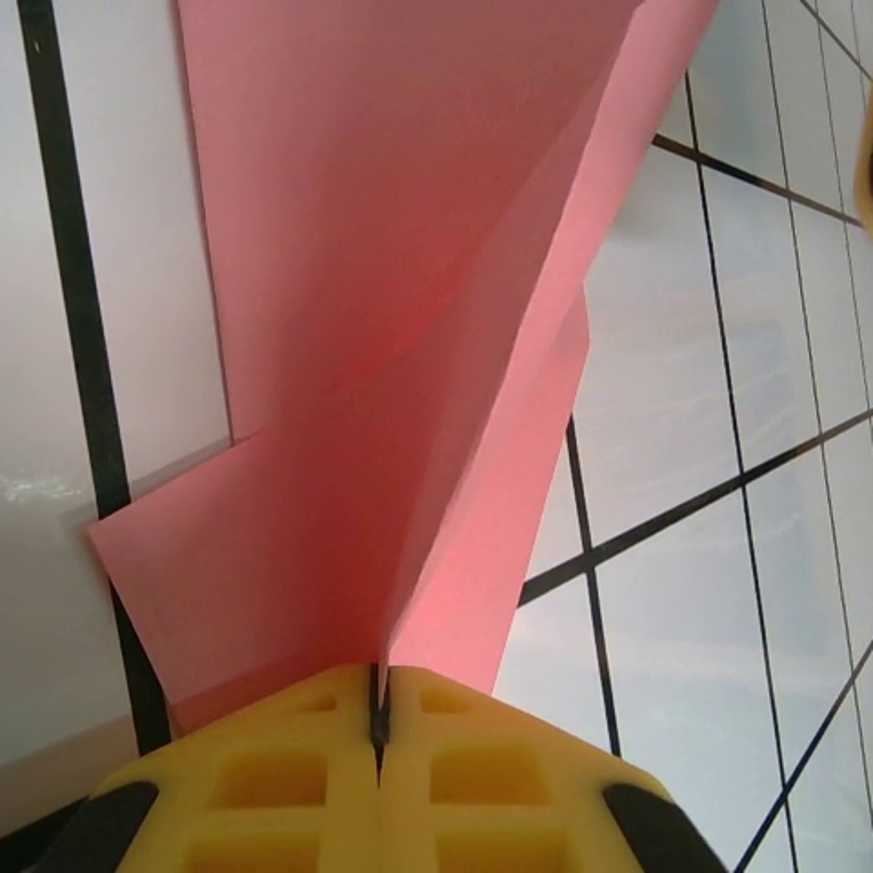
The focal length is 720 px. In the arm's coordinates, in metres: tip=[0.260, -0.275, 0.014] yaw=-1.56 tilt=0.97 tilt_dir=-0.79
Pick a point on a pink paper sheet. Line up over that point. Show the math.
Pink paper sheet: at (419, 162)
Going straight down, the gripper lands at: (337, 694)
Error right in the image ≈ 0.006 m
Error up in the image ≈ 0.077 m
Image right, in the arm's axes = (cos(yaw), sin(yaw)) = (cos(-1.56), sin(-1.56)) = (0.011, -1.000)
Image up, in the arm's axes = (-sin(yaw), cos(yaw)) = (1.000, 0.011)
Move = error right · image right + error up · image up = 0.006 · (0.011, -1.000) + 0.077 · (1.000, 0.011) = (0.077, -0.005) m
Goal = tip + move = (0.260, -0.275) + (0.077, -0.005) = (0.337, -0.280) m
Distance to move = √(0.077² + (-0.005)²) = 0.077 m
Lined up before the move (within 0.02 m)? 0.077 ≥ 0.02, so no
